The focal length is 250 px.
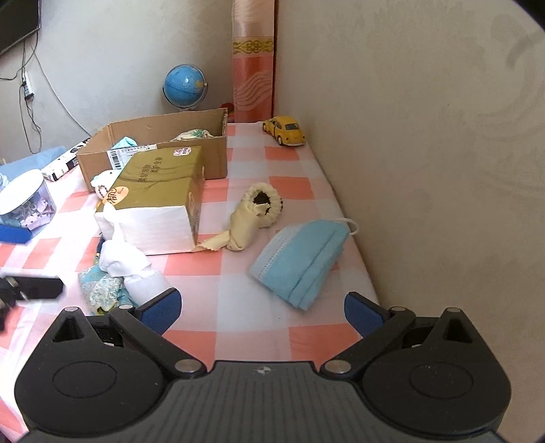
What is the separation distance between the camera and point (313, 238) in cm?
21.2

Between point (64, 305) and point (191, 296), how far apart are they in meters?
0.139

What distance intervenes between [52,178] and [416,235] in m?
0.587

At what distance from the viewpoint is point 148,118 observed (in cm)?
38.9

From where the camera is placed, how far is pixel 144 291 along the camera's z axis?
7.24 inches

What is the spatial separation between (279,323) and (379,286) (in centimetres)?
10.5

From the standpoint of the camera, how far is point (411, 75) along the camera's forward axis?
14.6 cm

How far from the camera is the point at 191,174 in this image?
0.247m

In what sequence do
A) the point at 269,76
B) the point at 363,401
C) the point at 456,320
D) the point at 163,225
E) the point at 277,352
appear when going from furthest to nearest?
the point at 269,76 > the point at 163,225 > the point at 277,352 > the point at 456,320 > the point at 363,401

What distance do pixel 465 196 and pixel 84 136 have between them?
1.727 meters

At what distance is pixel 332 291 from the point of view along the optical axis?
0.705ft

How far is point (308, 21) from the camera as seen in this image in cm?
36.3

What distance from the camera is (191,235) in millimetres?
231

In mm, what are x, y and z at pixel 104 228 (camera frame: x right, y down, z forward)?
(-155, -4, 212)

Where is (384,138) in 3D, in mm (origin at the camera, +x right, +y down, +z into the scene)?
(110, -87, 204)

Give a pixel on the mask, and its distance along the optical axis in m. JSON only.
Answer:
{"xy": [302, 260], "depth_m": 0.202}

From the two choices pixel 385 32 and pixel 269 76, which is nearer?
pixel 385 32

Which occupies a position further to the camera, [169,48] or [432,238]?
[169,48]
